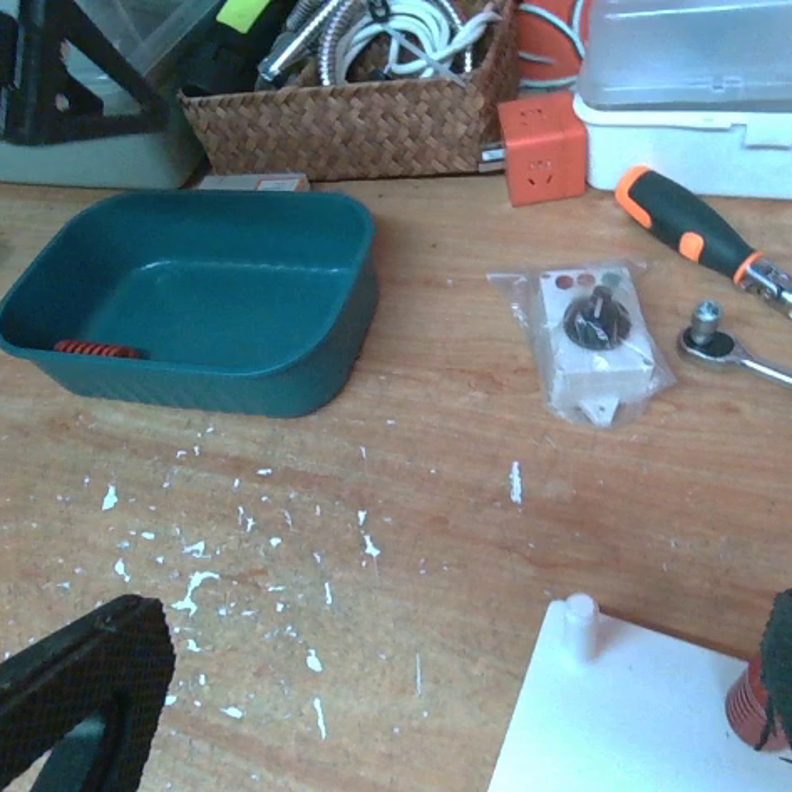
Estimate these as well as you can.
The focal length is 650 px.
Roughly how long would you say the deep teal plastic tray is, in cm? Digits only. 25.0
